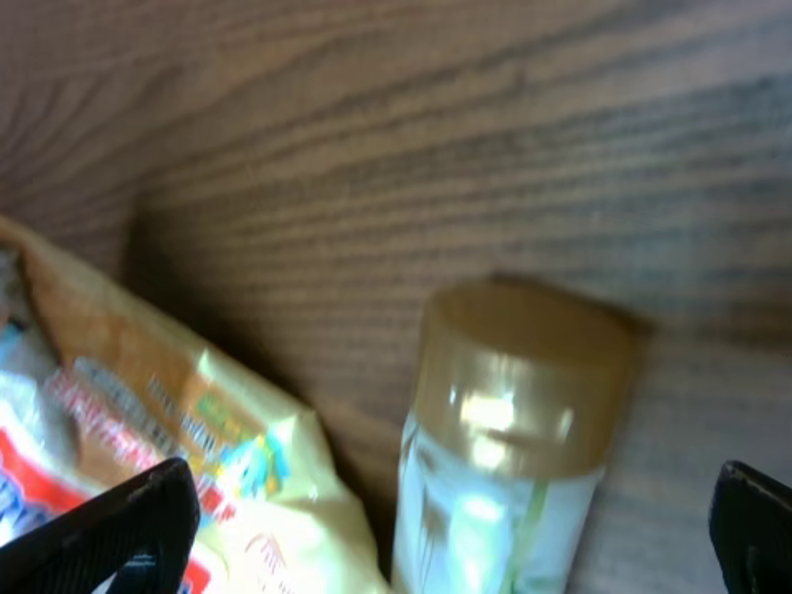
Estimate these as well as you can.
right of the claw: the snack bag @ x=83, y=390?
No
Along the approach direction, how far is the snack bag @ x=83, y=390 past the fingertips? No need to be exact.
5 cm
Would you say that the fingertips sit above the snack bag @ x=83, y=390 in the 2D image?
No
